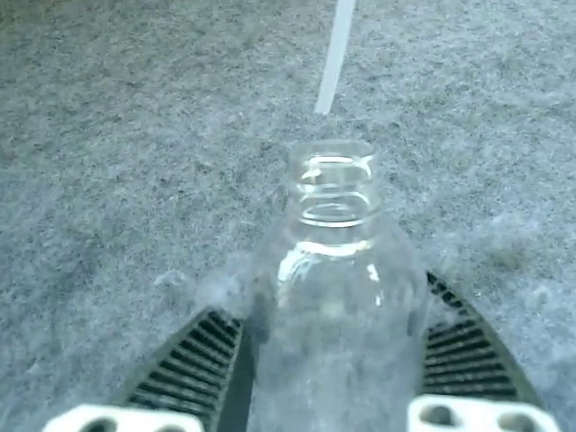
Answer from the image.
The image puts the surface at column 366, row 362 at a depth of 106 millimetres.
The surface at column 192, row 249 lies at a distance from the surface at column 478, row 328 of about 131 millimetres.
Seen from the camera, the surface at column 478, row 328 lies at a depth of 98 millimetres.
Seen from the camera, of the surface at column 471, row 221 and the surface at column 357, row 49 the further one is the surface at column 357, row 49.
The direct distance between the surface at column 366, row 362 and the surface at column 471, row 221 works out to 119 millimetres.
